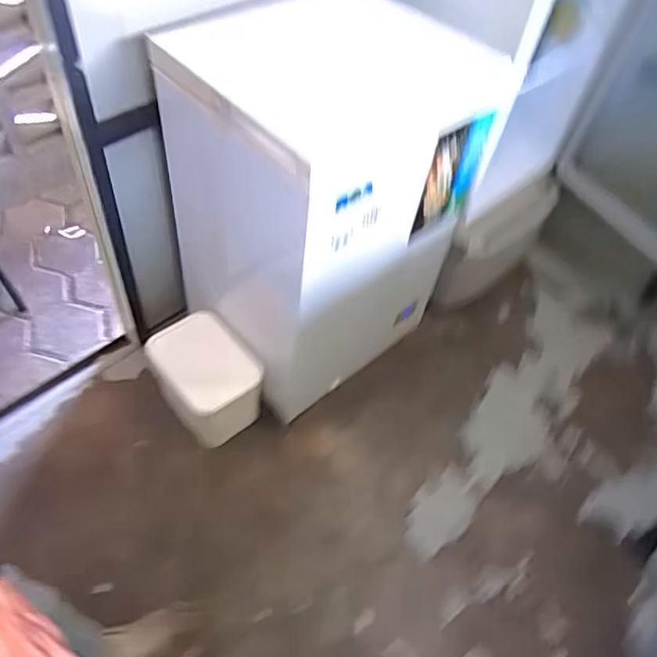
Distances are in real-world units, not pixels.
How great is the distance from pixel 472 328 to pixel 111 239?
1114 millimetres

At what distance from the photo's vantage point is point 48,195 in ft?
7.102

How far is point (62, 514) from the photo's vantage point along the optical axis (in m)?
1.346

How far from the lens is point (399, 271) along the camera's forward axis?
153.4cm

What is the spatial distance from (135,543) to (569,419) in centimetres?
124.3

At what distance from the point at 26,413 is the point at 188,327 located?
1.790 ft

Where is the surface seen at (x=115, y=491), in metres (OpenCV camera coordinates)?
(-0.530, 0.405, 1.405)

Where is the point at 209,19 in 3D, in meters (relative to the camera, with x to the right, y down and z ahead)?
(-0.241, -0.624, 1.140)

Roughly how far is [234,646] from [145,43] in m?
1.261

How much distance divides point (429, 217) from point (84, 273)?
4.212 feet

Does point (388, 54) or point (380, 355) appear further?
point (380, 355)

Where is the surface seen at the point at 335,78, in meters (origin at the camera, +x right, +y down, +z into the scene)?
(0.017, -0.561, 1.269)

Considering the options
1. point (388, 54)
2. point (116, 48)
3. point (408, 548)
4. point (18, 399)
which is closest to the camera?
point (116, 48)

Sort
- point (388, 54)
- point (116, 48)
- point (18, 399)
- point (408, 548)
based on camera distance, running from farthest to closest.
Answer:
point (18, 399)
point (408, 548)
point (388, 54)
point (116, 48)

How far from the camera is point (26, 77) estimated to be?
176.2 centimetres

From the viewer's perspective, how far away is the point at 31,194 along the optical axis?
2139mm

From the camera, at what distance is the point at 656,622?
4.136ft

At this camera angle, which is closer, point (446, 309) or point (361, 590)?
point (361, 590)

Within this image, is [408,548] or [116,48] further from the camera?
[408,548]

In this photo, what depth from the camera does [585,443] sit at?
1.641m

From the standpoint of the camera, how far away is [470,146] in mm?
1262

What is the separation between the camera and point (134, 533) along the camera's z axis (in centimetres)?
130.1

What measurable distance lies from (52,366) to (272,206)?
0.900m
